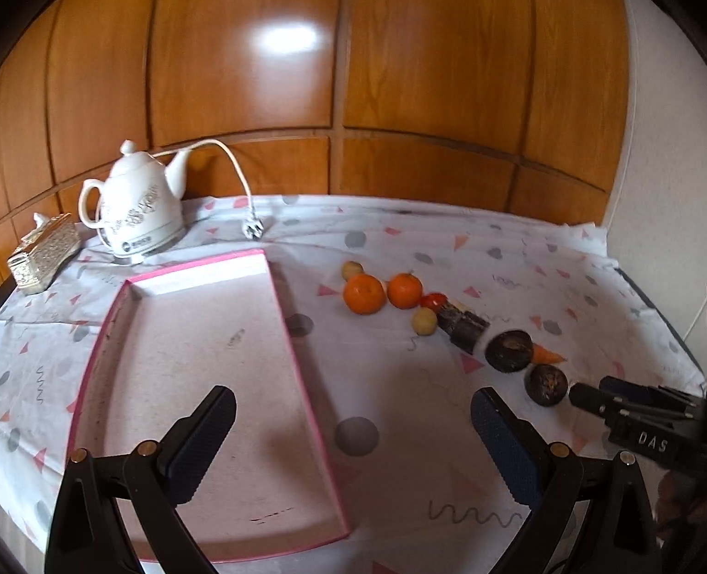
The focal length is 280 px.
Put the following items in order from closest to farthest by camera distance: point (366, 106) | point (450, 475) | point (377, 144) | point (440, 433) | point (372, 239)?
point (450, 475)
point (440, 433)
point (372, 239)
point (366, 106)
point (377, 144)

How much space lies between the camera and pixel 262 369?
21.1 centimetres

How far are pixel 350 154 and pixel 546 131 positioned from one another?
1.443 ft

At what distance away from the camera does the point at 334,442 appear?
0.550ft

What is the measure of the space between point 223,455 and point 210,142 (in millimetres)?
474

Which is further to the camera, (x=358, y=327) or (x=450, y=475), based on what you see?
(x=358, y=327)

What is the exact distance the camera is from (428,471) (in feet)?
0.498

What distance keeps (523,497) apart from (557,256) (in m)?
0.522

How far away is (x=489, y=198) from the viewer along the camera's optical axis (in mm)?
540

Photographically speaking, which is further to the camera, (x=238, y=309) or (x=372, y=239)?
(x=372, y=239)

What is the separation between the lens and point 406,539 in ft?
0.369

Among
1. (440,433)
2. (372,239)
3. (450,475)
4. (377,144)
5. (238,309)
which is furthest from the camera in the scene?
(377,144)

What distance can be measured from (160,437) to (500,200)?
2.234 ft

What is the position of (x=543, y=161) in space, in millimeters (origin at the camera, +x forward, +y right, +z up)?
(486, 425, 290)

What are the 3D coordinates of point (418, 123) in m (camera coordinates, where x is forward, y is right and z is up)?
(0.451, 0.120, 0.304)

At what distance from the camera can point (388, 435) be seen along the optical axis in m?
0.175

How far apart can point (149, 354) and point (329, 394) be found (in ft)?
0.573

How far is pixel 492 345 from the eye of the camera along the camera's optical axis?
240 mm

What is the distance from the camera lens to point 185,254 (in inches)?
13.45

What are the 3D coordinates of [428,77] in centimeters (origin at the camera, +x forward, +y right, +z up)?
(39.5, 13.4, 38.3)

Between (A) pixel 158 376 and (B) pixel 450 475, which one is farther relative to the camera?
(A) pixel 158 376

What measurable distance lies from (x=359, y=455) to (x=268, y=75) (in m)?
0.552

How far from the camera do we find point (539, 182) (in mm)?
517
